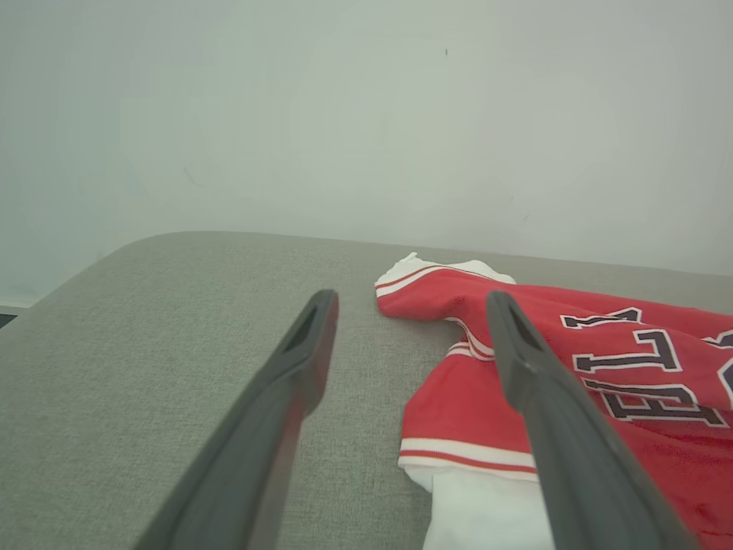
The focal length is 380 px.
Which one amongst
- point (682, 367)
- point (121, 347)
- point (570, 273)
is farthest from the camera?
point (570, 273)

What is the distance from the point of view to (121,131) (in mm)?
601

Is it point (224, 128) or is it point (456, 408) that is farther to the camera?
point (224, 128)

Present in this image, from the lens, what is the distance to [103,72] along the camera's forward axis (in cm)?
56.3

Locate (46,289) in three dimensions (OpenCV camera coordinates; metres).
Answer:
(-0.615, 0.027, 0.742)

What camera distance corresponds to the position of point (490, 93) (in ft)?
1.78

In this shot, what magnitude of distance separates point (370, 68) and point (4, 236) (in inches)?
28.55

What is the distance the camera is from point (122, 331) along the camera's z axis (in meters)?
0.30

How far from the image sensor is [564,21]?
0.49 m

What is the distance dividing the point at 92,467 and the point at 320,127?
50.6cm

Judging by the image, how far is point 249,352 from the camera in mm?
279

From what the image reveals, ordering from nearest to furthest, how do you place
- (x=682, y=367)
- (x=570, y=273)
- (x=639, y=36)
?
1. (x=682, y=367)
2. (x=570, y=273)
3. (x=639, y=36)

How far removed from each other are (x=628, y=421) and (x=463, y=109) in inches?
19.13

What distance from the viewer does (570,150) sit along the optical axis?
0.57 meters

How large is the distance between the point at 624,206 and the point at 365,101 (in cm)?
48.1

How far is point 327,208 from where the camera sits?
638 mm

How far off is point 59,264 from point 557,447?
89.1 cm

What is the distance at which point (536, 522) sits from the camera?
161mm

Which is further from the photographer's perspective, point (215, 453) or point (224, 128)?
point (224, 128)

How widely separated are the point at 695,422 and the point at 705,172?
607 millimetres

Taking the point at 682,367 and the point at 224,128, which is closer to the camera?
the point at 682,367

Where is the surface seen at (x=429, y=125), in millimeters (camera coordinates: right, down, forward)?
(99, -234, 568)

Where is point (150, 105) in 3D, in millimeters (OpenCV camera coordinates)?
(-332, -261, 581)
